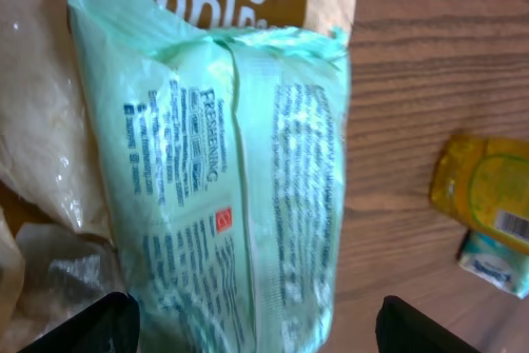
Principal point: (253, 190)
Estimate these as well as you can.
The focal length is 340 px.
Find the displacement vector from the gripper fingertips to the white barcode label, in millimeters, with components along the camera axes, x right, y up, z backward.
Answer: [156, 11, -98]
